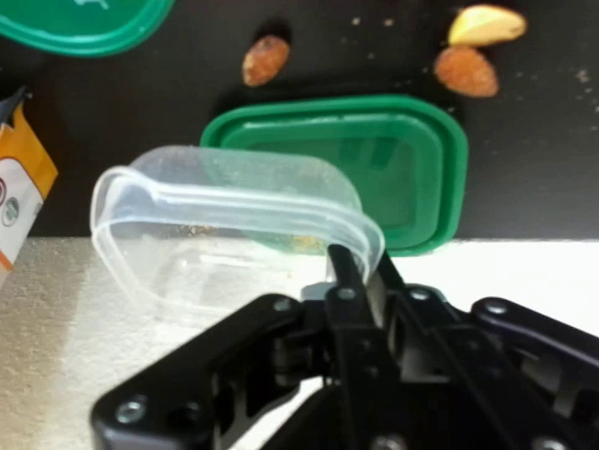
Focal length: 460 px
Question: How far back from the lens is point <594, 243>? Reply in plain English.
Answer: The estimated depth of point <594, 243> from the camera is 0.196 metres.

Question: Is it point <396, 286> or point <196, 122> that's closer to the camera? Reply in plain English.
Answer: Comparing how far point <396, 286> and point <196, 122> are from the camera, the nearer is point <396, 286>.

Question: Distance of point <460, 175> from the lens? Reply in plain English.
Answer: In camera coordinates, point <460, 175> has a depth of 0.162 metres.

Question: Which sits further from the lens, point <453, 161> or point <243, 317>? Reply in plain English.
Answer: Measured from the camera, the farther of point <243, 317> and point <453, 161> is point <453, 161>.

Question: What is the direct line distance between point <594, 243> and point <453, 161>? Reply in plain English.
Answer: Between point <594, 243> and point <453, 161>, the distance is 0.085 metres.

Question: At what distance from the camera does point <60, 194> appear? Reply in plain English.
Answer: Point <60, 194> lies at roughly 0.220 metres from the camera.

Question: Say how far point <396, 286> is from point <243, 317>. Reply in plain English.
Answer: Straight-line distance, point <396, 286> to point <243, 317>: 0.049 metres.

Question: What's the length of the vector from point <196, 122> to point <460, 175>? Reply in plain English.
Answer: The distance of point <196, 122> from point <460, 175> is about 0.095 metres.

